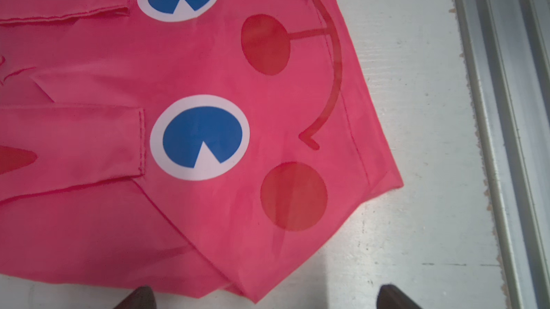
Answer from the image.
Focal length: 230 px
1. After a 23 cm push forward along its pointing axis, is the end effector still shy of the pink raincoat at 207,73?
No
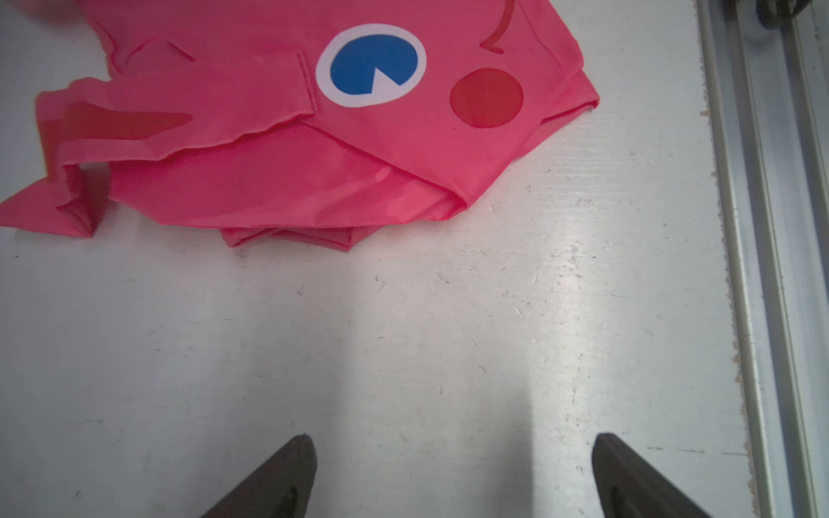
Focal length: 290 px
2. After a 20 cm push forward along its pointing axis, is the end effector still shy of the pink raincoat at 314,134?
No
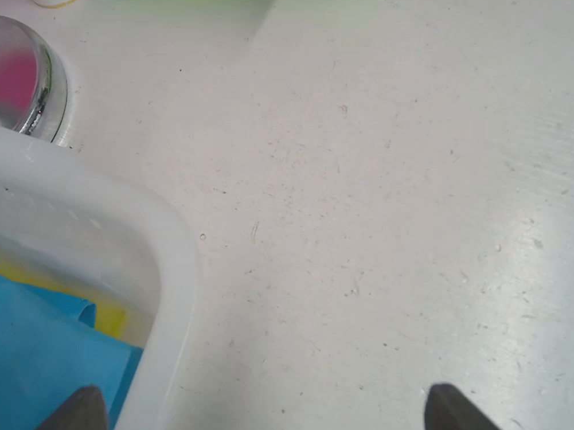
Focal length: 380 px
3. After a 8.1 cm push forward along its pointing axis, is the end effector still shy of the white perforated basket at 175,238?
No
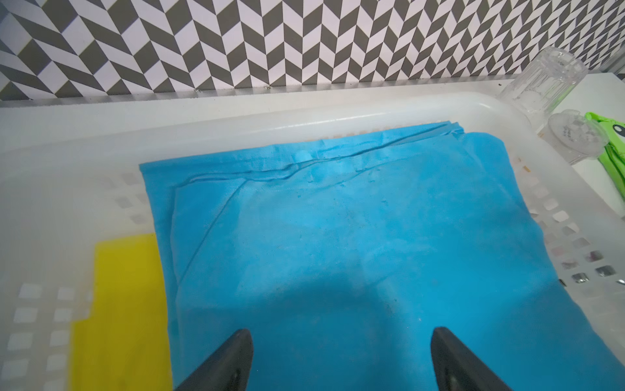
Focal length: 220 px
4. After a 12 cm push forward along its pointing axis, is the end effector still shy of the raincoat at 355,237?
No
